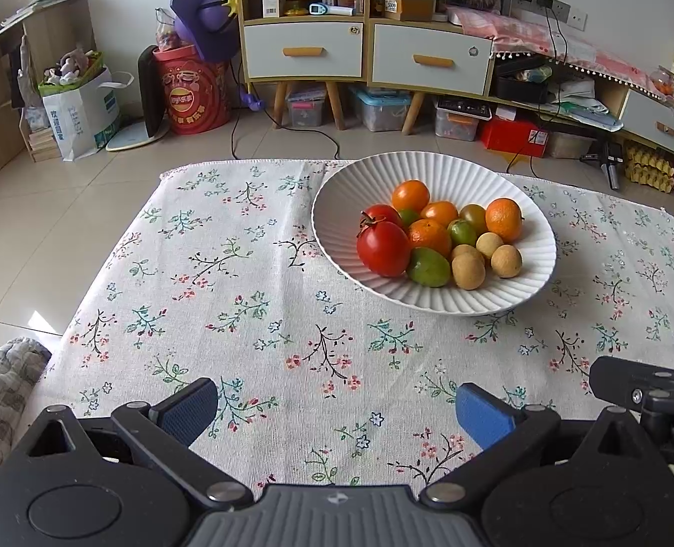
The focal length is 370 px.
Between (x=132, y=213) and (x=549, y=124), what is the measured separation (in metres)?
1.347

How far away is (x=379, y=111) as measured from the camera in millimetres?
1148

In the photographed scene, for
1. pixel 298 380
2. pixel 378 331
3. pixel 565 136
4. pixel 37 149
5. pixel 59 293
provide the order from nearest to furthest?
pixel 298 380, pixel 378 331, pixel 59 293, pixel 565 136, pixel 37 149

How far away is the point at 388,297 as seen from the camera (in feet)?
0.779

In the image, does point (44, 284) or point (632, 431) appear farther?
point (44, 284)

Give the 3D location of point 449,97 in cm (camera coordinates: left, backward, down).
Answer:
(-36.7, -108.8, -58.4)

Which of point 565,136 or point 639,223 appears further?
point 565,136

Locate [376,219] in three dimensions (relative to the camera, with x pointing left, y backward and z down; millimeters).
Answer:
(-29, -268, -40)

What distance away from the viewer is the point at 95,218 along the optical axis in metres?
0.930

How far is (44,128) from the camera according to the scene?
1.119 metres

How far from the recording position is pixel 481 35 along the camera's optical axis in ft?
2.888

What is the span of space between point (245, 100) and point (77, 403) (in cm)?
118.6

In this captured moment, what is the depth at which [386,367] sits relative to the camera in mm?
250

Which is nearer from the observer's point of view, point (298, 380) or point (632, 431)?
point (632, 431)

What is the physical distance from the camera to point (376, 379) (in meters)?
0.243

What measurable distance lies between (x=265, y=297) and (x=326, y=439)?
12.4 centimetres

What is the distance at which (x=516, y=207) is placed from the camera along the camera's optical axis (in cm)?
28.4

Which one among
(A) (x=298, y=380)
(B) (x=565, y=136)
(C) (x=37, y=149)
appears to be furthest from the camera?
(C) (x=37, y=149)

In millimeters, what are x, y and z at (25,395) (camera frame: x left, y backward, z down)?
(259, -215, 96)

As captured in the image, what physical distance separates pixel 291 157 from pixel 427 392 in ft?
3.170

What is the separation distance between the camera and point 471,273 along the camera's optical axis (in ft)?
0.827

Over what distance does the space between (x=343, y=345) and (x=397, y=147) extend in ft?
3.267

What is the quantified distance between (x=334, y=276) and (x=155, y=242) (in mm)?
185
